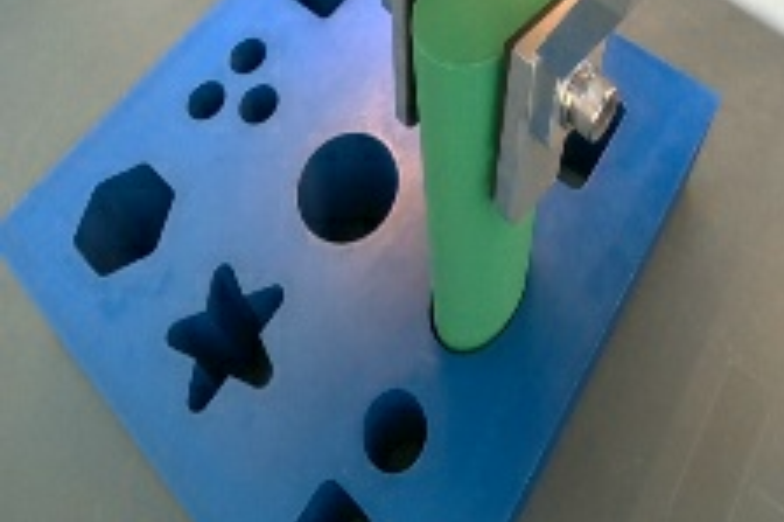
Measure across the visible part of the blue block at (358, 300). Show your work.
Real size ≈ 23.3 cm
Edge pixels: (79, 146), (566, 415)
Apparent size = √((566 - 79)² + (415 - 146)²) = 556 px
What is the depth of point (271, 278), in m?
0.22
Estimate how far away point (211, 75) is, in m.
0.26
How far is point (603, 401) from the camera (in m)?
0.24
